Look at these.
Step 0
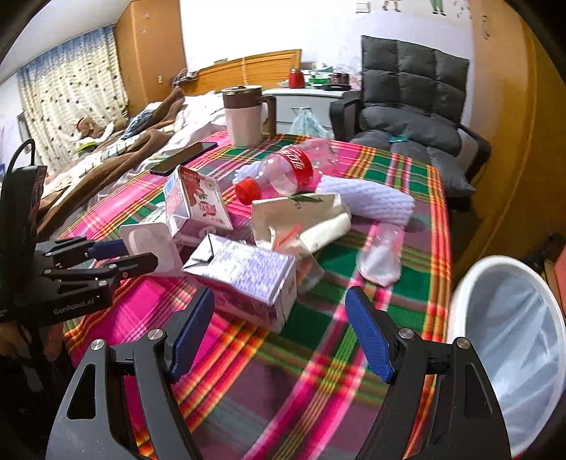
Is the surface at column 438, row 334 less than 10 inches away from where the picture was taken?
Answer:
Yes.
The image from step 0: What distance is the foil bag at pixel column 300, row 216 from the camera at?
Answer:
~8.2 inches.
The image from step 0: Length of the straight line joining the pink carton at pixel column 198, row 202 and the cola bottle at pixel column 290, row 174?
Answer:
~4.6 inches.
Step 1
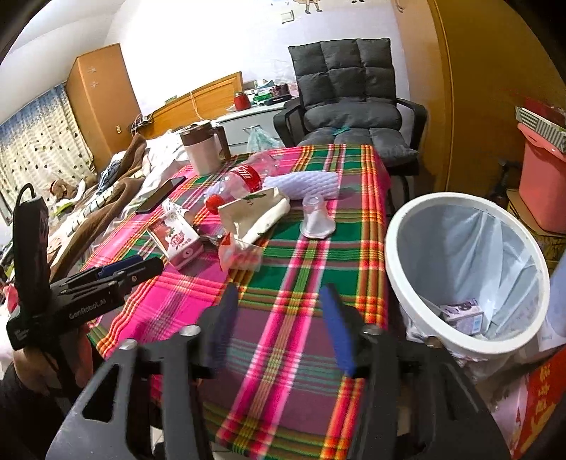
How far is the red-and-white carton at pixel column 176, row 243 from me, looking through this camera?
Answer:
~10.1 inches.
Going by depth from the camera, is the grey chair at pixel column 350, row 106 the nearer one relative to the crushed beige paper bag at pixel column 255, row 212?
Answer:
No.
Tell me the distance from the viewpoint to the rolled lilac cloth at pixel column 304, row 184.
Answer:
~12.2 inches.
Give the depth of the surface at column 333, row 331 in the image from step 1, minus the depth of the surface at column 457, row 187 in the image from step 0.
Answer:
-12.6 inches.
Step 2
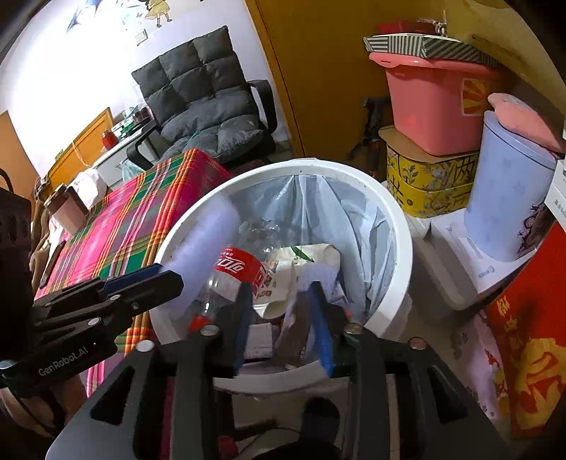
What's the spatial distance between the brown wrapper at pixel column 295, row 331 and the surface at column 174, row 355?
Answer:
~5.3 inches.
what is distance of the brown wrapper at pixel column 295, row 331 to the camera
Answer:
~7.1 inches.
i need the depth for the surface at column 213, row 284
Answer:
~7.9 inches.
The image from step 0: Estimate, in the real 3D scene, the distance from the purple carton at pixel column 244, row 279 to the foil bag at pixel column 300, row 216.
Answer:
~4.1 inches.
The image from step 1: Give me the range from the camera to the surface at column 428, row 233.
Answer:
~10.5 inches.
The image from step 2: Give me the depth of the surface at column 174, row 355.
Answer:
~2.5 inches.
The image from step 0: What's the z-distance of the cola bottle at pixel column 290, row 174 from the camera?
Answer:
~9.8 inches.
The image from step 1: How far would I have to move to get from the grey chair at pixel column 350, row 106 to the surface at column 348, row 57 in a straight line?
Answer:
~8.4 inches.
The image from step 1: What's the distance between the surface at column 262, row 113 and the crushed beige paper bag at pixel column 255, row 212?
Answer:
~32.1 inches.
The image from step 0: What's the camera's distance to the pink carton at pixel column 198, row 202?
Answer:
~7.1 inches.
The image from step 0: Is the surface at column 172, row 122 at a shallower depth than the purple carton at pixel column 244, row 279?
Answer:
No.
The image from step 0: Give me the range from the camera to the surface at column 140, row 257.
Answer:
~6.4 inches.
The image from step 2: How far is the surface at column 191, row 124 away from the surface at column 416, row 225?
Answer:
~32.9 inches.
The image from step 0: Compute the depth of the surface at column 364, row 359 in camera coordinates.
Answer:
~5.0 inches.
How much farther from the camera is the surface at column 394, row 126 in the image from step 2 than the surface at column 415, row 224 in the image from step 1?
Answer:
7.4 inches.
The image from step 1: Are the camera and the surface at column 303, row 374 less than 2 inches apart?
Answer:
No.
